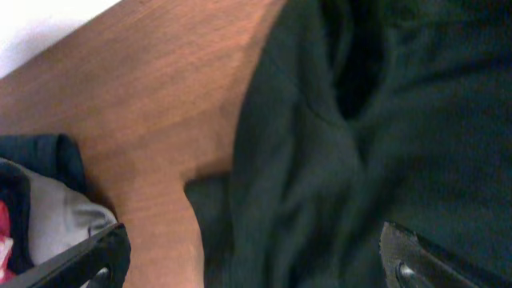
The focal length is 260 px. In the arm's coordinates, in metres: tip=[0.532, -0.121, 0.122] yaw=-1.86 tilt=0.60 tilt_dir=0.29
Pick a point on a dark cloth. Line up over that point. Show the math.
Dark cloth: at (46, 153)
Spot straight below the gripper: (308, 192)
Gap right in the picture ≈ -0.266 m
Gap up in the picture ≈ 0.029 m
Picture right, in the arm's axes = (cos(yaw), sin(yaw)) = (cos(-1.86), sin(-1.86)) = (-0.285, -0.958)
Picture up, in the arm's axes = (-sin(yaw), cos(yaw)) = (0.958, -0.285)
Move = gap right * picture right + gap up * picture up = -0.266 * (-0.285, -0.958) + 0.029 * (0.958, -0.285) = (0.104, 0.247) m
Target = tip + move = (0.532, -0.121) + (0.104, 0.247) = (0.636, 0.126) m
Length of the move = sqrt(0.104^2 + 0.247^2) = 0.268 m
Lined up before the move (within 0.02 m)? 0.268 >= 0.02, so no
